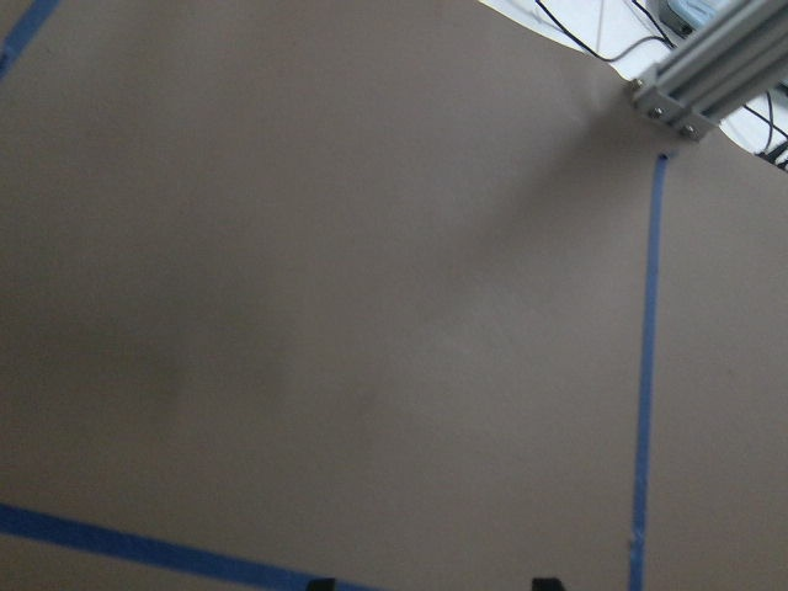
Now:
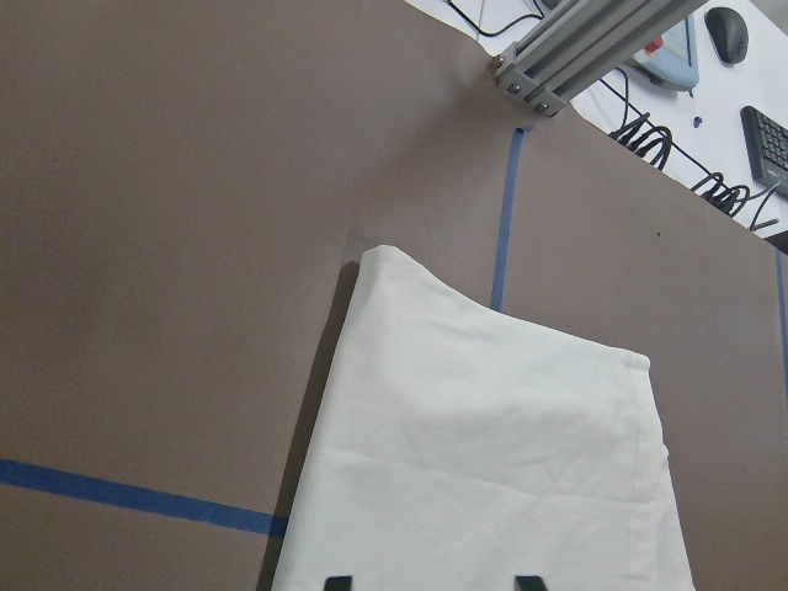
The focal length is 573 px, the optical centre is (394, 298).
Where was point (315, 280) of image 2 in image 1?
[451, 329]
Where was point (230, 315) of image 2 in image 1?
[363, 370]
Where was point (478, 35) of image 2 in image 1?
[600, 60]
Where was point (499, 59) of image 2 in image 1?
[636, 83]
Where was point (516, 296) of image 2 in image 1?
[672, 343]
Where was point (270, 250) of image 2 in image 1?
[402, 298]
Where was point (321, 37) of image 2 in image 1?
[448, 71]
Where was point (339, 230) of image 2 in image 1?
[473, 274]
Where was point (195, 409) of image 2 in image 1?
[328, 475]
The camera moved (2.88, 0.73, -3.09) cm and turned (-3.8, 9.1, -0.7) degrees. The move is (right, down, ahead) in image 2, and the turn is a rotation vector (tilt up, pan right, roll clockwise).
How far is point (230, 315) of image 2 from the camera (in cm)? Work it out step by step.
In image 1: (363, 370)
Lens distortion: small
With the camera's turn undone = (363, 370) rotated by (3.8, -9.1, 0.7) degrees = (270, 332)
Disparity in x = 270 - 230 = 40 px
Pixels from centre = 270 - 394 = -124 px
Depth = (focal length × move right - pixels from centre × move ahead) / disparity = (573 × 2.88 - (-124) × (-3.09)) / 40 = (1650.24 - 383.16) / 40 = 1267.08 / 40 = 31.7 cm
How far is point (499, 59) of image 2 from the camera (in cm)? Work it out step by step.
In image 1: (636, 83)
Lens distortion: small
With the camera's turn undone = (636, 83) rotated by (3.8, -9.1, 0.7) degrees = (542, 54)
Disparity in x = 542 - 499 = 43 px
Pixels from centre = 542 - 394 = 148 px
Depth = (focal length × move right - pixels from centre × move ahead) / disparity = (573 × 2.88 - 148 × (-3.09)) / 43 = (1650.24 - (-457.32)) / 43 = 2107.56 / 43 = 49.0 cm
